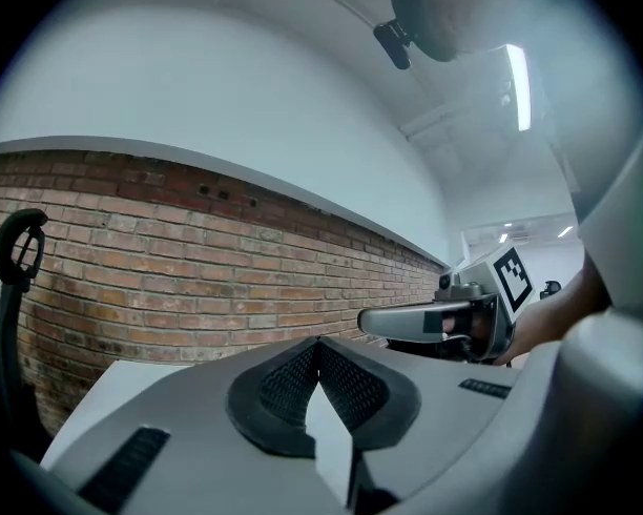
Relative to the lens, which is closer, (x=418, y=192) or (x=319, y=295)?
(x=319, y=295)

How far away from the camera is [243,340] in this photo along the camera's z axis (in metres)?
0.518

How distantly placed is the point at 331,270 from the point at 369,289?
13.59 inches

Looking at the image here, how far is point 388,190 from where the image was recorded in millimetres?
991

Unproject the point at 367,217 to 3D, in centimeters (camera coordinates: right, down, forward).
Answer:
(24.0, -21.3, 80.3)

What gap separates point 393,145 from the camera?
3.890ft

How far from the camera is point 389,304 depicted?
3.734 ft

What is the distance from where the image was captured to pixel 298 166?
565mm

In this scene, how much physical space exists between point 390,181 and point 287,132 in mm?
801

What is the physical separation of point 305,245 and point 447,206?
300.2cm

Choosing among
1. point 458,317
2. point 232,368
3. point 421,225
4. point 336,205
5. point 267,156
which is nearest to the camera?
point 232,368

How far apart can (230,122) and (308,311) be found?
816 millimetres

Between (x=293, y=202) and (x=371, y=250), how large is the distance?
60.6cm

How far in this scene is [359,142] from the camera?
0.848 meters

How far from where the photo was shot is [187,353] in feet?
1.286

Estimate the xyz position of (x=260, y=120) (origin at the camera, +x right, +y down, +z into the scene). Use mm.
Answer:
(-232, -522, 470)

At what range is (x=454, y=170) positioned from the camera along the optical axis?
6.916ft

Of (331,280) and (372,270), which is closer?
(331,280)

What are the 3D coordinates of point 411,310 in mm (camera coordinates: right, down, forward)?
(81, 48, 128)

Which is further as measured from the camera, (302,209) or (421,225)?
(421,225)

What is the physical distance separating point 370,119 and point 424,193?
1053mm

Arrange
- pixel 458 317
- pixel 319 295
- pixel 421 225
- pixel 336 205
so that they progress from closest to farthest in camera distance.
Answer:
pixel 458 317 → pixel 336 205 → pixel 319 295 → pixel 421 225

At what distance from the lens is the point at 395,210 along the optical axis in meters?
1.025
